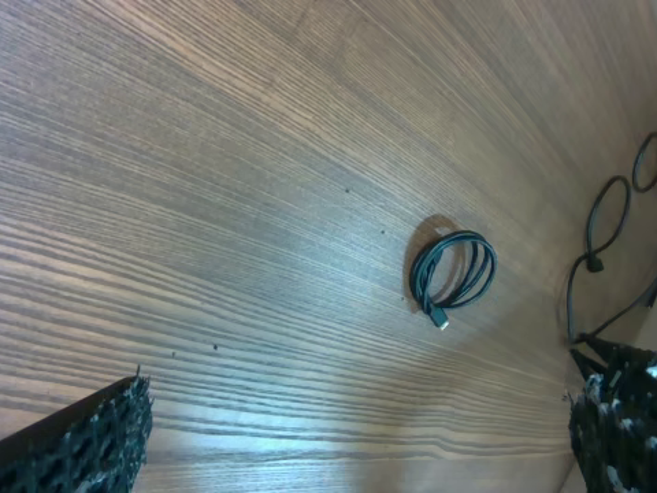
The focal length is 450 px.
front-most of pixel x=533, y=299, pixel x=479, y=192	pixel x=479, y=192
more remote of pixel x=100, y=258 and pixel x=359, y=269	pixel x=359, y=269
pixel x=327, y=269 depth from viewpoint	15in
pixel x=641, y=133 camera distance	24in
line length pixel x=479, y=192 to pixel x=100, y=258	14in
